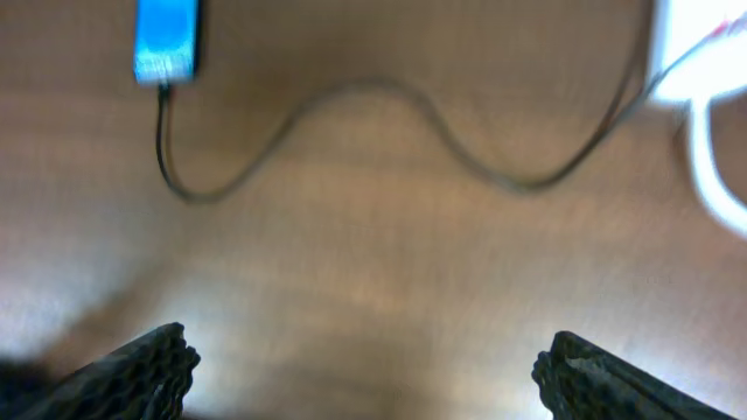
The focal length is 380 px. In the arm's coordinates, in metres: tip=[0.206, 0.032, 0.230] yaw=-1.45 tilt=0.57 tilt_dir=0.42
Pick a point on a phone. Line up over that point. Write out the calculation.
Phone: at (165, 63)
Where the gripper would land: (424, 279)
Error right in the image ~ -0.270 m
Error up in the image ~ 0.222 m
Image right, in the arm's axes = (cos(yaw), sin(yaw)) = (cos(-1.45), sin(-1.45)) = (0.121, -0.993)
Image up, in the arm's axes = (-sin(yaw), cos(yaw)) = (0.993, 0.121)
Move = error right * image right + error up * image up = -0.270 * (0.121, -0.993) + 0.222 * (0.993, 0.121) = (0.188, 0.295) m
New position = tip + move = (0.206, 0.032) + (0.188, 0.295) = (0.394, 0.327) m
Length of the move = sqrt(0.188**2 + 0.295**2) = 0.350 m
Lined up before moving (within 0.02 m)? 0.350 >= 0.02, so no
